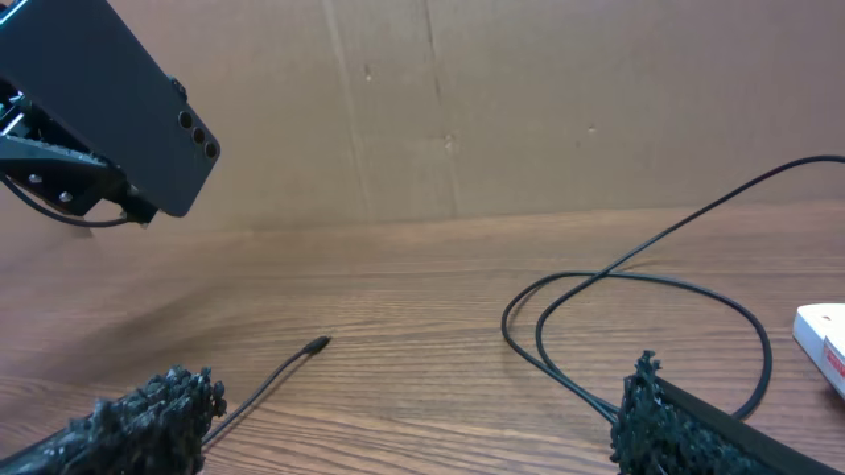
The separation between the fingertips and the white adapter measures 36.2 cm.
